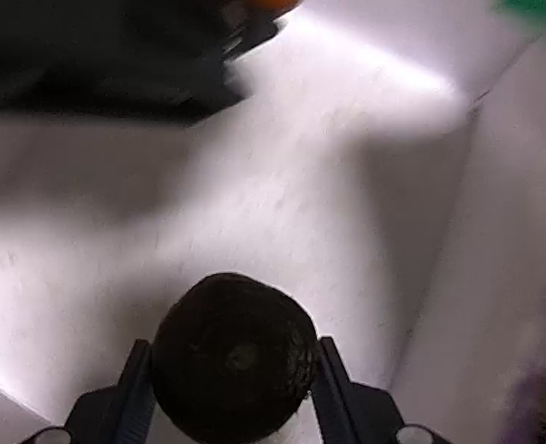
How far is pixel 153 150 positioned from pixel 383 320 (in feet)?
0.51

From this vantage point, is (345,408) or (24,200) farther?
(24,200)

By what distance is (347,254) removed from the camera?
249mm

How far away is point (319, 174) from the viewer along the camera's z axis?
0.26 meters

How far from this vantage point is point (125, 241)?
0.767ft

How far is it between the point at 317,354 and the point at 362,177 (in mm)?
163

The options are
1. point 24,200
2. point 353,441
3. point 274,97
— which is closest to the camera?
point 353,441

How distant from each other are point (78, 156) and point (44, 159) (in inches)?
0.81

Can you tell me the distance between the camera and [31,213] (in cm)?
23.0

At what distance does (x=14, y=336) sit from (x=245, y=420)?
0.17 metres

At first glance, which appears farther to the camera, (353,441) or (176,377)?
(176,377)

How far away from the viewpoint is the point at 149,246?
9.25 inches

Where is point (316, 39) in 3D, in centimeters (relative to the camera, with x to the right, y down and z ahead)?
(3.0, -11.8, 28.4)

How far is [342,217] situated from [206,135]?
88 millimetres

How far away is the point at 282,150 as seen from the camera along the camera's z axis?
0.851 ft

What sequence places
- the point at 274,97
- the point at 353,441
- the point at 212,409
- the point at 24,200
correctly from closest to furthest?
the point at 353,441, the point at 212,409, the point at 24,200, the point at 274,97

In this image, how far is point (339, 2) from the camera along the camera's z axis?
27.4 cm

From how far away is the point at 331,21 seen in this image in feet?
0.94

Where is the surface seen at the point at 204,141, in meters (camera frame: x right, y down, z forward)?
(-0.037, -0.045, 0.254)

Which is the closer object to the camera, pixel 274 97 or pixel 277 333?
pixel 277 333

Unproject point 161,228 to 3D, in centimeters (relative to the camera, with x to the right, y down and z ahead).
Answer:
(-5.8, 0.3, 23.8)

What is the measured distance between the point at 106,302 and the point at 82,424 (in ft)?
0.50

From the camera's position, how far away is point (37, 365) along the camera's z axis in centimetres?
21.2
